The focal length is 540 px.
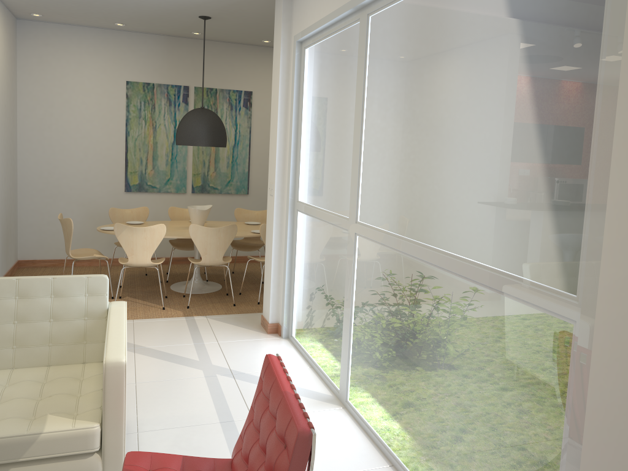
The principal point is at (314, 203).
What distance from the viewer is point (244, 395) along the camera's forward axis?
3.78m

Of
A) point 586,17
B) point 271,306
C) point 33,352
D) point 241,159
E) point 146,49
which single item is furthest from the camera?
point 241,159

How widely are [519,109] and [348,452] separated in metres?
2.15

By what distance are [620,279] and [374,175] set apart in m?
1.86

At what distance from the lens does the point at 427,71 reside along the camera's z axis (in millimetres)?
2760

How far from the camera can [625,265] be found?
1.57 meters

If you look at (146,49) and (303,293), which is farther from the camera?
(146,49)

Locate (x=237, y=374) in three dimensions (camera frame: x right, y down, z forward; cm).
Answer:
(-58, 130, 413)

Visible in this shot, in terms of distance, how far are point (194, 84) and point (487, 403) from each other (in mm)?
6389

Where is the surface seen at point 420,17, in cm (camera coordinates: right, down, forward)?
(55, -97, 283)

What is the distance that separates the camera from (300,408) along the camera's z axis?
194 cm

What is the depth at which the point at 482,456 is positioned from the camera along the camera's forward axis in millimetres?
2290

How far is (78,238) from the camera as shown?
7356 mm

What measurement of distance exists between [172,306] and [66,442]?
338cm

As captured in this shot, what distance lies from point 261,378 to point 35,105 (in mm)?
6066

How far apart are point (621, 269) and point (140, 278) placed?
20.4 feet

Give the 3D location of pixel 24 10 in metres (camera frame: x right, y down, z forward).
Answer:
(-3.42, -2.28, 6.41)

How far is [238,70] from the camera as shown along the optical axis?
7806 mm

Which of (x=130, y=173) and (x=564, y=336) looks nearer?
(x=564, y=336)

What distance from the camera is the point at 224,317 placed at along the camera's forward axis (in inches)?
215

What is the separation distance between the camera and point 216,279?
7019 millimetres

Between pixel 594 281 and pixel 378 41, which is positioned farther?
pixel 378 41

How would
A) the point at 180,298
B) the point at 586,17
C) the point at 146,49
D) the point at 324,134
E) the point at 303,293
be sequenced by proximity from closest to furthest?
1. the point at 586,17
2. the point at 324,134
3. the point at 303,293
4. the point at 180,298
5. the point at 146,49
